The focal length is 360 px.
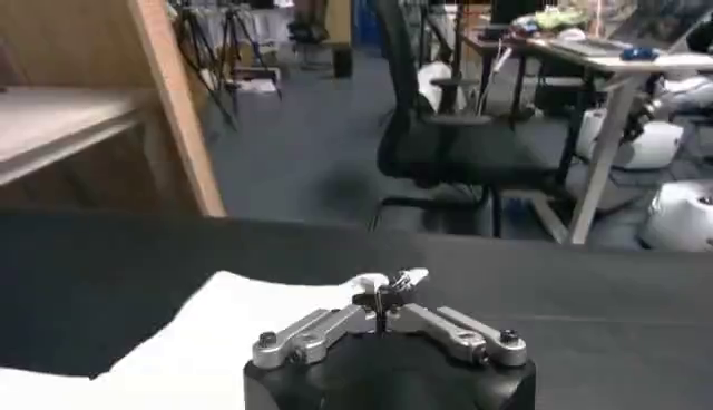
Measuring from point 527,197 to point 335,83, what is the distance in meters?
3.187

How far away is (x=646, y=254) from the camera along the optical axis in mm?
315

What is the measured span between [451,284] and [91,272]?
1.031 feet

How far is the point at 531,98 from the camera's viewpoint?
3.382m

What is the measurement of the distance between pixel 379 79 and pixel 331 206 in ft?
10.494

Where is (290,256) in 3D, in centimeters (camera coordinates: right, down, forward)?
(-6.3, 4.3, 33.1)

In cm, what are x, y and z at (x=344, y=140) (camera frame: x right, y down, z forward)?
(-11.8, -55.2, 293.4)

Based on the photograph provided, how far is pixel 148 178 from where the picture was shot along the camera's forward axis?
3.508ft

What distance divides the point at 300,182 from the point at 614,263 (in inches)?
84.19

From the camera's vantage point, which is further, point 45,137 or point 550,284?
point 45,137

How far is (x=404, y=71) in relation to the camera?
51.19 inches

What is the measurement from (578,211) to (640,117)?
1.397 feet

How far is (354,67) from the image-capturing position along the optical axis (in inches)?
211.93

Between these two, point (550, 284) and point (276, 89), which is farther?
point (276, 89)

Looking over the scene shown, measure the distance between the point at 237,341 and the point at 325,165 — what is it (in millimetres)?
2333

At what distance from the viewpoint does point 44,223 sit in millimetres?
395

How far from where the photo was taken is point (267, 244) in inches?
13.67

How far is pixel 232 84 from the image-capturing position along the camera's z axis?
4.059 meters

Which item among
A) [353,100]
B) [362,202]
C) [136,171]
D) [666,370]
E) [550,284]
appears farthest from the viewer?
[353,100]

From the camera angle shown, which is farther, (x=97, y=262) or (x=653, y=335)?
(x=97, y=262)

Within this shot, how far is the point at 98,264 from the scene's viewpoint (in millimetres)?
329

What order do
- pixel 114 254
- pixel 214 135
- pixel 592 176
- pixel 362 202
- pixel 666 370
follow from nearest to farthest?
pixel 666 370
pixel 114 254
pixel 592 176
pixel 362 202
pixel 214 135

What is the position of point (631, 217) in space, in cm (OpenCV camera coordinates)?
(137.6, 4.2, 181.6)
